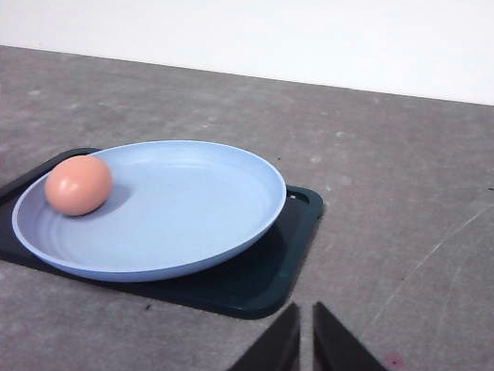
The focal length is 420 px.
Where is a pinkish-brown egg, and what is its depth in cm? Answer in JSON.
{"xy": [80, 183], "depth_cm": 32.5}
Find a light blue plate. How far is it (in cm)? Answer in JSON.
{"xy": [188, 204], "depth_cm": 36.5}
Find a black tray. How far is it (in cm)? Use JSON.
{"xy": [249, 286], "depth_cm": 29.1}
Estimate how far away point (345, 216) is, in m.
0.383
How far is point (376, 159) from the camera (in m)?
0.486
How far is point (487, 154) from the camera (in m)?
0.517
